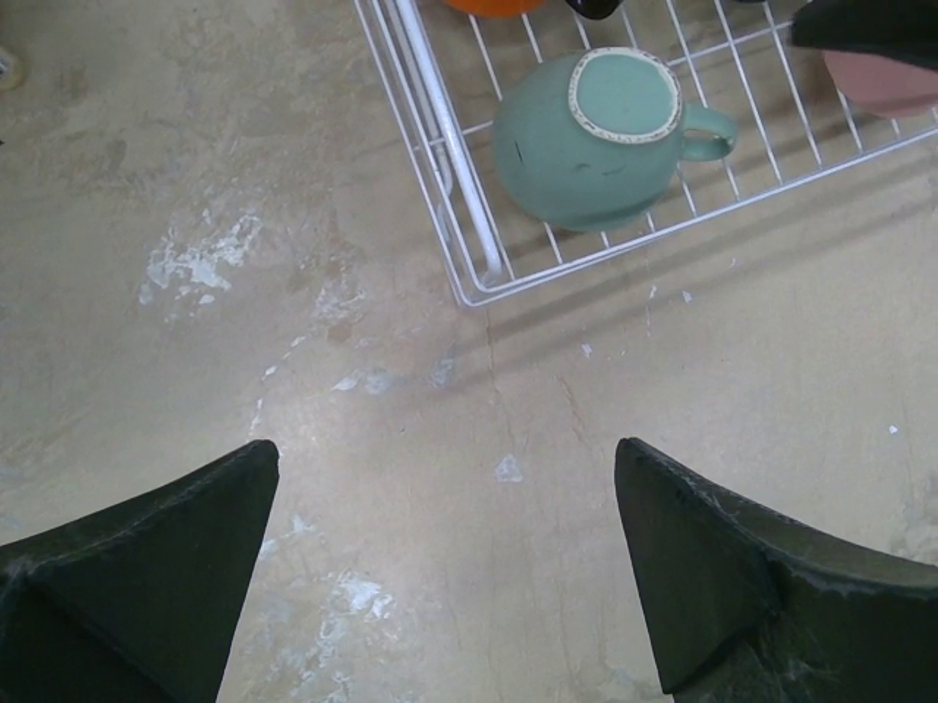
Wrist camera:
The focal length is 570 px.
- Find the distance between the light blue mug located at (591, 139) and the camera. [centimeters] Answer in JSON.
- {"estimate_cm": 23.4}
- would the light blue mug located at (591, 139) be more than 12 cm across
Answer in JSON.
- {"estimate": false}
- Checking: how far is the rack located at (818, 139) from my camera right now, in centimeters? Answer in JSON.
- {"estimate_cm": 36.0}
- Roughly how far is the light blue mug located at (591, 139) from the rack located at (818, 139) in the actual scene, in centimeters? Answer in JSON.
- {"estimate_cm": 21.8}
